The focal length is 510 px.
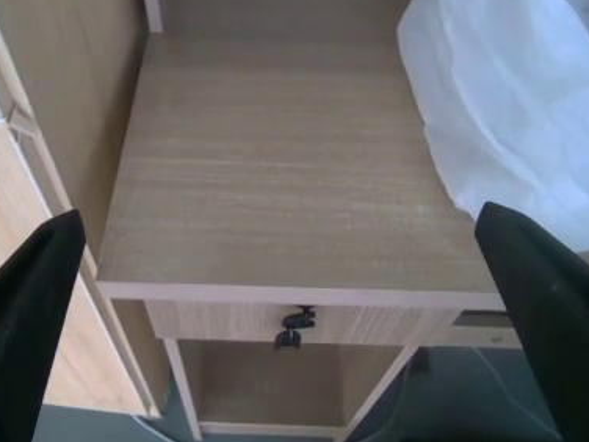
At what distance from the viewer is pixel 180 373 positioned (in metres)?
0.663

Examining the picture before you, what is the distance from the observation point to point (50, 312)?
0.101 m

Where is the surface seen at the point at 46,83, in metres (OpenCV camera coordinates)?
(-0.186, -0.103, 0.375)

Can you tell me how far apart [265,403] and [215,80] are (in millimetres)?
621

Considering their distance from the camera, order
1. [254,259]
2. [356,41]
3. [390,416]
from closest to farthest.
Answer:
[254,259]
[356,41]
[390,416]

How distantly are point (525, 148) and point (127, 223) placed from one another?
32.4cm

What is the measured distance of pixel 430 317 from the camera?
501 mm

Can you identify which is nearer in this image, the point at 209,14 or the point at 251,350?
the point at 209,14

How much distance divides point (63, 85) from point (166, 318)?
0.751ft

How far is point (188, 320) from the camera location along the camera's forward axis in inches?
18.98

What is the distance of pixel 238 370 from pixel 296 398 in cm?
11.8

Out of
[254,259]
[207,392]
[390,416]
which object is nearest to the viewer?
[254,259]

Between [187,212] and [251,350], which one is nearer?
[187,212]

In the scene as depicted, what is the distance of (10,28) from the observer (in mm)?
317

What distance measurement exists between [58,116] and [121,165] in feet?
0.256

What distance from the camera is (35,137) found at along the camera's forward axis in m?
0.374

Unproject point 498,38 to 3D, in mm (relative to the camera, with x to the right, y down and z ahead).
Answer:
(162, -145, 446)

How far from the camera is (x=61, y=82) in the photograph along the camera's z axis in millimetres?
404

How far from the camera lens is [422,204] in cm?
47.5

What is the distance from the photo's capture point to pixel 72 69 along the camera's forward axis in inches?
16.69

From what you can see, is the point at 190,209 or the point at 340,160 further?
the point at 340,160

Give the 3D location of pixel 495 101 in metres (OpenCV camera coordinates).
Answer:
(0.159, -0.094, 0.441)

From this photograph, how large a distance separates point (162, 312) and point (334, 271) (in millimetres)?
169
